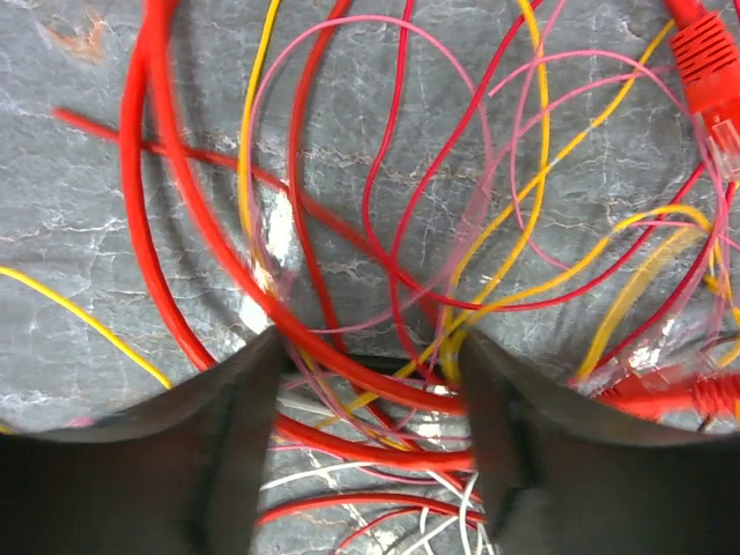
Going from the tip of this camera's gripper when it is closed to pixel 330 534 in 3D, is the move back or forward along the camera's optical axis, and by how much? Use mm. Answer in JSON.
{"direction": "forward", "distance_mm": 23}

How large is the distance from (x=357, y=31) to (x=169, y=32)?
0.055 metres

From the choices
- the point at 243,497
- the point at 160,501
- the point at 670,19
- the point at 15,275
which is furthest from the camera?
the point at 15,275

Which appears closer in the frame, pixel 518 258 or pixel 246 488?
pixel 246 488

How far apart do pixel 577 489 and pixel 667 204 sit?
0.377 feet

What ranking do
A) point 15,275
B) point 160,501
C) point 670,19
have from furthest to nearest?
point 15,275, point 670,19, point 160,501

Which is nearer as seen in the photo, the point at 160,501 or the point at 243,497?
the point at 160,501

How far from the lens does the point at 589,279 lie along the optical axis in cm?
14.7

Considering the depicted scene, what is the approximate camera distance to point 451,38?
5.14 inches

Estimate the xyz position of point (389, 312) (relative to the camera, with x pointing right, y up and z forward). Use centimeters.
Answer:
(0.4, -1.1, 15.1)

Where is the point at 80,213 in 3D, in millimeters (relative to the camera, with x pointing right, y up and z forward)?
(-96, 21, 146)

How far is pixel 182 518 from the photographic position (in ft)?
0.223

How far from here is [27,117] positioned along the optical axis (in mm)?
139

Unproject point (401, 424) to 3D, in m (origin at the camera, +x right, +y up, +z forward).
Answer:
(0.009, -0.051, 0.159)

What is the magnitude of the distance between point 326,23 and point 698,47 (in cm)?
10.3

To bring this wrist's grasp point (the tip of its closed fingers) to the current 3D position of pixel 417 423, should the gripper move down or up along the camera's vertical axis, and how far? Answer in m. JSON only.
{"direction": "down", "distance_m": 0.032}

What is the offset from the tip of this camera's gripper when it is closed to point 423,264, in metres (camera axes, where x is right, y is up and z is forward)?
(0.017, 0.023, -0.002)

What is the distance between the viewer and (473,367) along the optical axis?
12.1 cm

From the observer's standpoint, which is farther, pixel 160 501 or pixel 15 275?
pixel 15 275

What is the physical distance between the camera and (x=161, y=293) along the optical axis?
144 mm

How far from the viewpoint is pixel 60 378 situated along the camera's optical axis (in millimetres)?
161

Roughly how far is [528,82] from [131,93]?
11.8 centimetres

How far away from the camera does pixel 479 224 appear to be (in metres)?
0.144

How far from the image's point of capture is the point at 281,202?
0.470 ft

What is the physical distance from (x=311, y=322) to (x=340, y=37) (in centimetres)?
8.8

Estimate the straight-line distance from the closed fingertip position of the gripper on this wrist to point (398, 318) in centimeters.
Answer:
1.1

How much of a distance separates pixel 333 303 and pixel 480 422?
0.201ft
